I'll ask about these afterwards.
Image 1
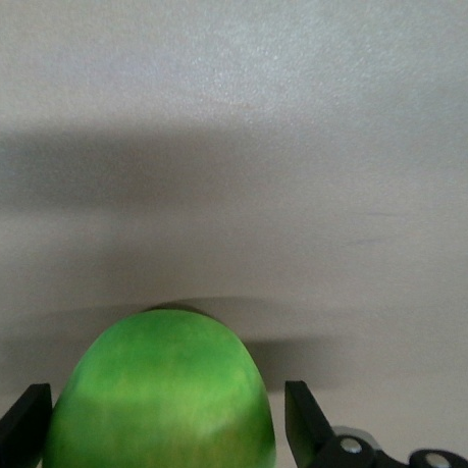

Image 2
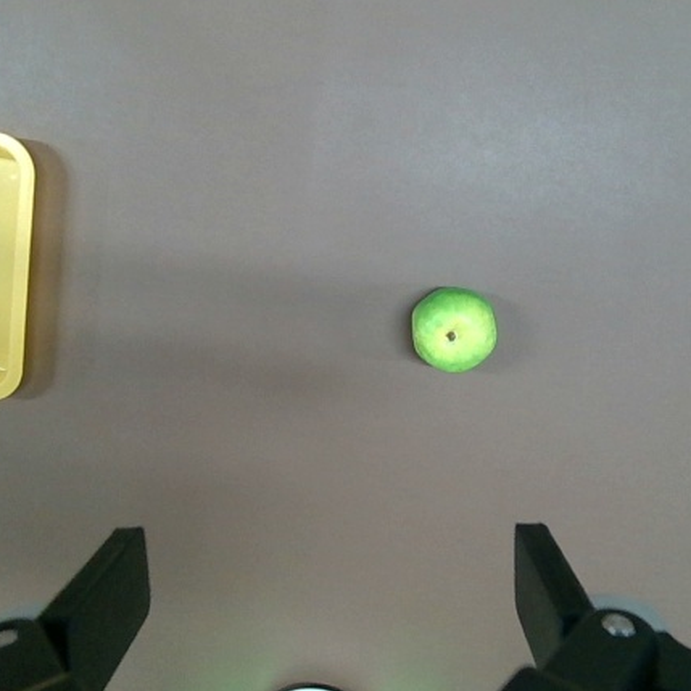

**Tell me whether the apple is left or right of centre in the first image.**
Left.

